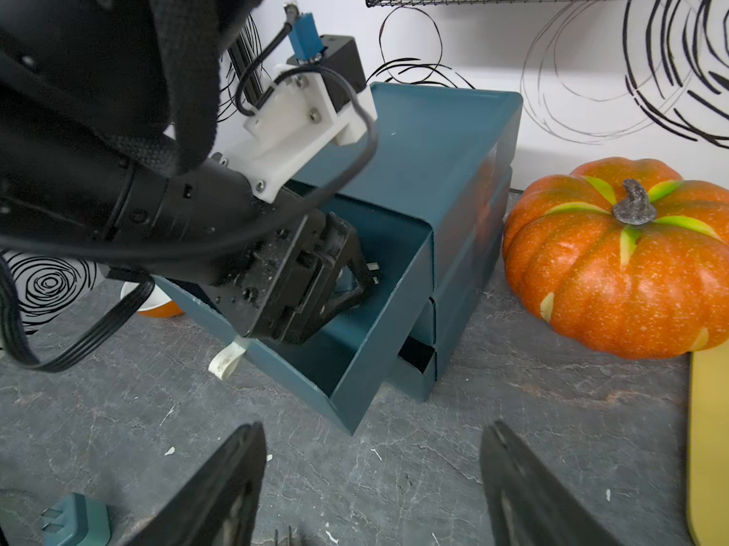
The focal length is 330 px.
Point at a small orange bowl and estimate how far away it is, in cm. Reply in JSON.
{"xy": [162, 311], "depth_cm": 46.2}
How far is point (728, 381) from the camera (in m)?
0.322
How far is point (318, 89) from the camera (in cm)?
16.6
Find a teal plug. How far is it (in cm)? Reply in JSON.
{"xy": [77, 518], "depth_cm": 29.6}
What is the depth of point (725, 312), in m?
0.269
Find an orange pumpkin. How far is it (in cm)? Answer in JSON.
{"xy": [637, 250], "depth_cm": 29.4}
